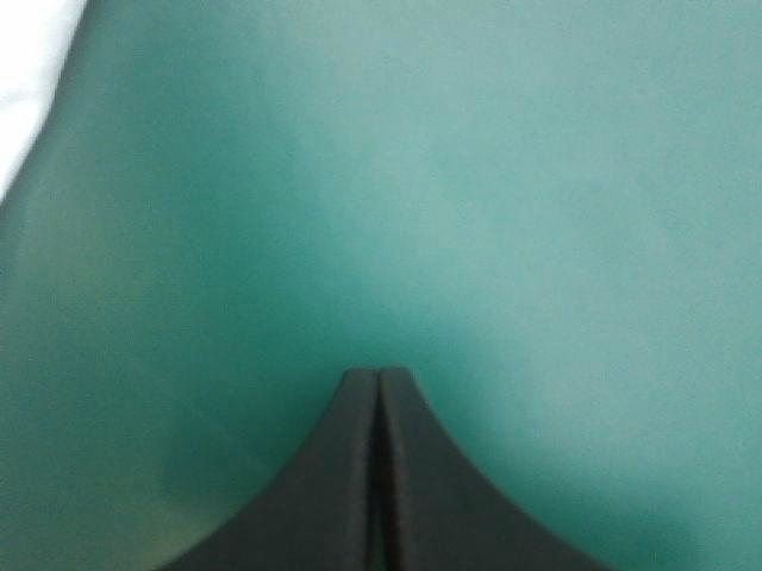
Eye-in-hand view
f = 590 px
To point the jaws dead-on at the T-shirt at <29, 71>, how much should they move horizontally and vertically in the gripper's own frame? Left by 3.3 inches, then up by 2.5 inches
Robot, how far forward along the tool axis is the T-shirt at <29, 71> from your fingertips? 2.0 inches
